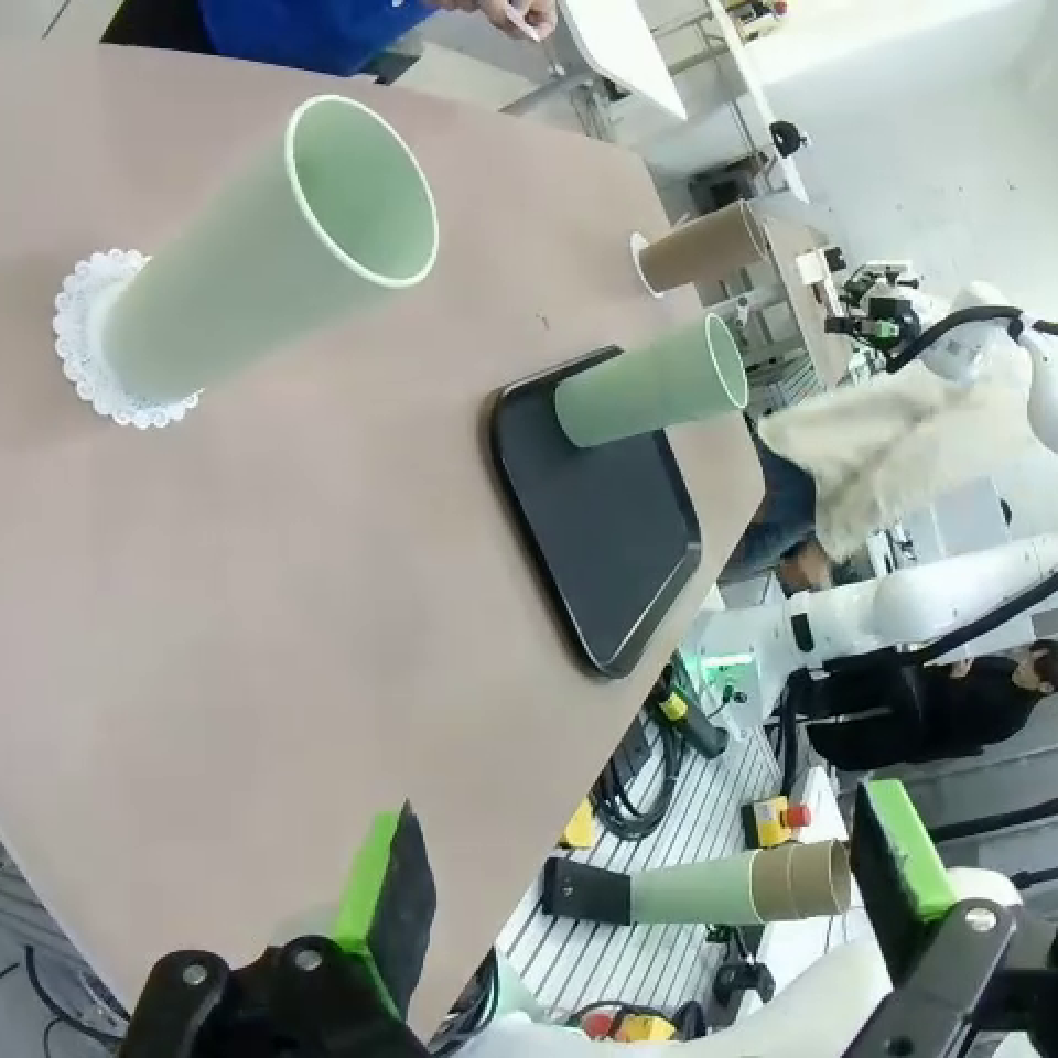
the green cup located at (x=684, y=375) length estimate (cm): 18.0
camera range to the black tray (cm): 77.3
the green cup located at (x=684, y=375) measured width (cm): 7.1
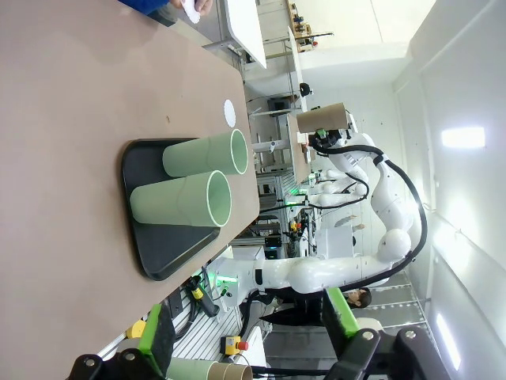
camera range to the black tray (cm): 55.9
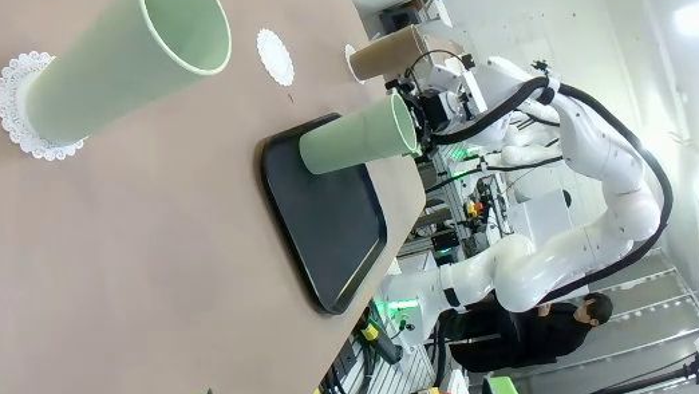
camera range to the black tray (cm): 77.8
